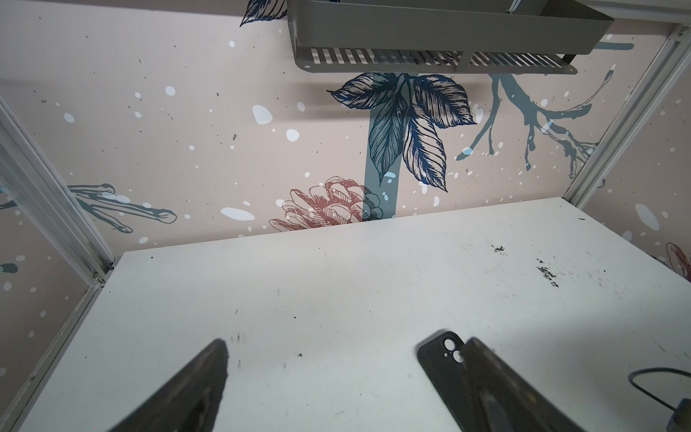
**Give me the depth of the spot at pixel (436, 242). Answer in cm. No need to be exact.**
54 cm

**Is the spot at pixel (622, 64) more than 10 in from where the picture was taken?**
Yes

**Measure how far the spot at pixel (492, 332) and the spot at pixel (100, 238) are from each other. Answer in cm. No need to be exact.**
72 cm

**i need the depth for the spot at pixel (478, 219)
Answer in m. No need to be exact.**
0.61 m

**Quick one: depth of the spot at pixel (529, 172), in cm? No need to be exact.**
65 cm

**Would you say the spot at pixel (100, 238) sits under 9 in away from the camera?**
No

